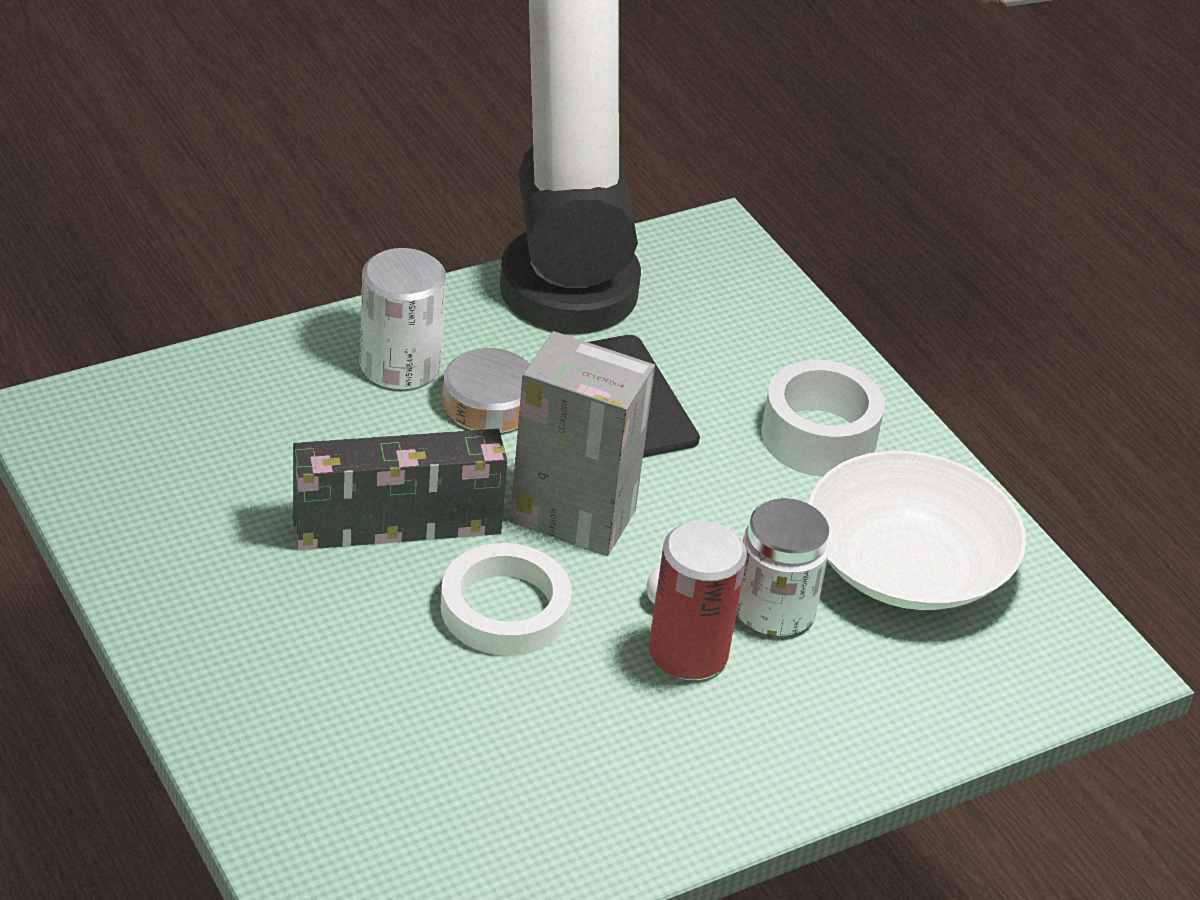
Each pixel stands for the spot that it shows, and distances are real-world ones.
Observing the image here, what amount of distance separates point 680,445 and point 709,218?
35.3 cm

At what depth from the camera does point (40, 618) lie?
2.941 m

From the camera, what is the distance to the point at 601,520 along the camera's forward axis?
209.7cm

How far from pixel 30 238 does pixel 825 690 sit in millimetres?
1810

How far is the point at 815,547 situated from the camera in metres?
2.007

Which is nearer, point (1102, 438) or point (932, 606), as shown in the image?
point (932, 606)

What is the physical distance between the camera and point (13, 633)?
2.920 m

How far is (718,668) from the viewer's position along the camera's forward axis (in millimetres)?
2020

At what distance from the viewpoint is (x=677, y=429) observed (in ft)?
7.341

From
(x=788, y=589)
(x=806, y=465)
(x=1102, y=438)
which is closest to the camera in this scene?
(x=788, y=589)

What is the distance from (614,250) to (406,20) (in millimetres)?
1784

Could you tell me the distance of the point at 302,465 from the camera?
204.5 cm

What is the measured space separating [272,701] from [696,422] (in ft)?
1.653

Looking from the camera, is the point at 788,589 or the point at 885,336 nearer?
the point at 788,589

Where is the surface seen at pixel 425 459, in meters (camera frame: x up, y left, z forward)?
(-0.008, 0.144, 2.063)

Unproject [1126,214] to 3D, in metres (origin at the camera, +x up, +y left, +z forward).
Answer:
(0.352, -0.787, 3.745)

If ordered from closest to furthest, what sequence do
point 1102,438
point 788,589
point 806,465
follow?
point 788,589 < point 806,465 < point 1102,438

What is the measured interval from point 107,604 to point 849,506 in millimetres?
634

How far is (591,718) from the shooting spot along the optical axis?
1982 millimetres

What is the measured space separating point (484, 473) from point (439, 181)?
1.638 metres

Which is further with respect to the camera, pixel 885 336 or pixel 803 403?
pixel 885 336

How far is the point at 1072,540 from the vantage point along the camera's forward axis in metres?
3.198

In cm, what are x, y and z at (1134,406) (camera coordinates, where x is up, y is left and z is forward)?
(5.9, -72.8, 340.9)
